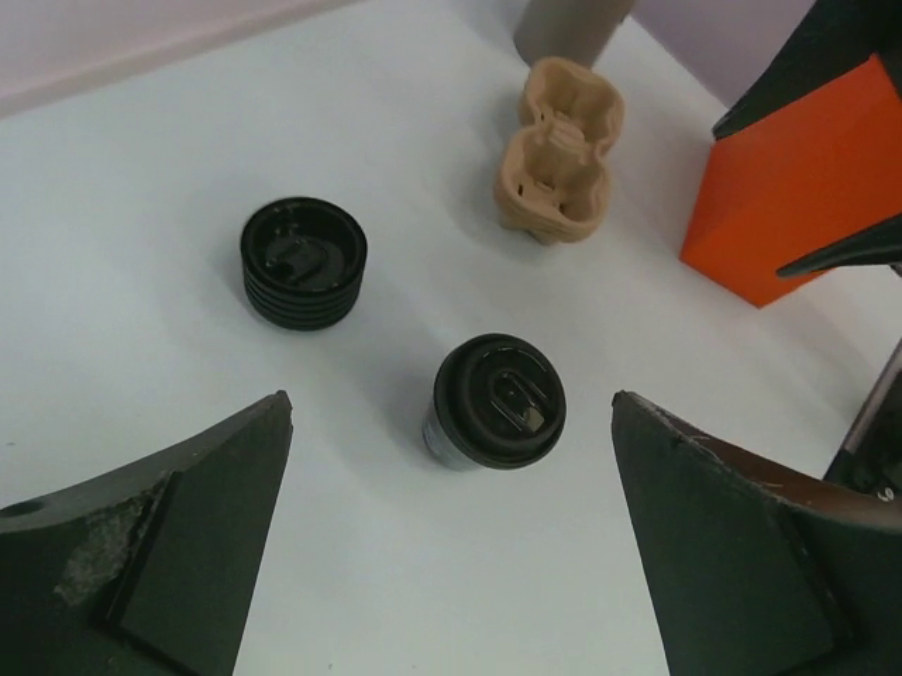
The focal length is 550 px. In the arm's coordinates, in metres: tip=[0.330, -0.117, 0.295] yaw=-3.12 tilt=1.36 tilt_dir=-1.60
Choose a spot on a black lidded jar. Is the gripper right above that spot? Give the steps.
Black lidded jar: pixel (451, 409)
Where the gripper would land: (355, 540)
Offset right in the picture: about 0.044 m
Offset up in the picture: about 0.065 m
Picture right, in the arm's axes = (cos(yaw), sin(yaw)) = (cos(-3.12), sin(-3.12)) = (-1.000, -0.022)
Picture up, in the arm's axes = (-sin(yaw), cos(yaw)) = (0.022, -1.000)
Move = offset right * picture right + offset up * picture up = 0.044 * (-1.000, -0.022) + 0.065 * (0.022, -1.000) = (-0.043, -0.066) m
Target = tip + move = (0.330, -0.117) + (-0.043, -0.066) = (0.287, -0.183) m
Distance to move = sqrt((-0.043)^2 + (-0.066)^2) = 0.079 m
Lined up (within 0.02 m)? 0.079 >= 0.02, so no
